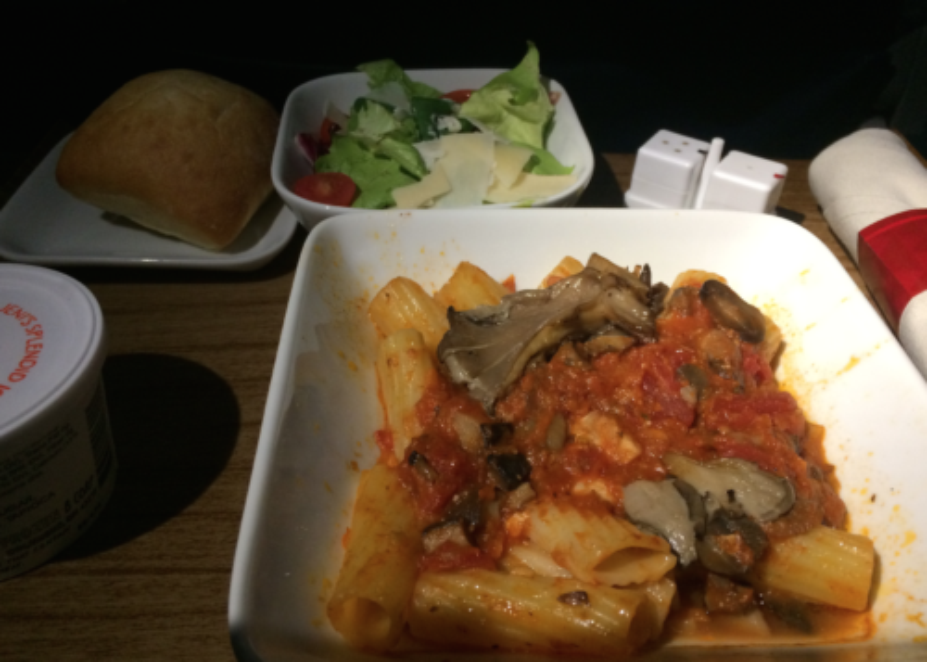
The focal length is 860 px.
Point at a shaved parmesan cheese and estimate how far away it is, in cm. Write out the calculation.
Position in the image: (531, 188)
Edge pixels: (486, 195), (575, 178)
Apparent size = sqrt((575 - 486)**2 + (195 - 178)**2) = 91 px
Real size ~ 3.1 cm
Depth = focal length * real size / apparent size = 860 * 3.1 / 91 = 29.3 cm
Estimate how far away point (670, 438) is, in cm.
20.2
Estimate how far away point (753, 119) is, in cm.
39.1
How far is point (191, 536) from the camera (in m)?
0.206
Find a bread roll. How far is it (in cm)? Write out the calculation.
Position in the image: (177, 156)
Edge pixels: (62, 154), (271, 154)
Apparent size = 271 - 62 = 209 px
Real size ~ 6.9 cm
Depth = focal length * real size / apparent size = 860 * 6.9 / 209 = 28.4 cm
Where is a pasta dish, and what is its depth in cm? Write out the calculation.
Position in the image: (592, 473)
Edge pixels: (377, 440), (870, 540)
Apparent size = sqrt((870 - 377)**2 + (540 - 440)**2) = 503 px
Real size ~ 11.5 cm
Depth = focal length * real size / apparent size = 860 * 11.5 / 503 = 19.7 cm
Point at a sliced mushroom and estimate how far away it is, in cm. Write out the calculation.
Position in the image: (538, 327)
Edge pixels: (442, 362), (647, 288)
Apparent size = sqrt((647 - 442)**2 + (362 - 288)**2) = 218 px
Real size ~ 5.5 cm
Depth = focal length * real size / apparent size = 860 * 5.5 / 218 = 21.7 cm
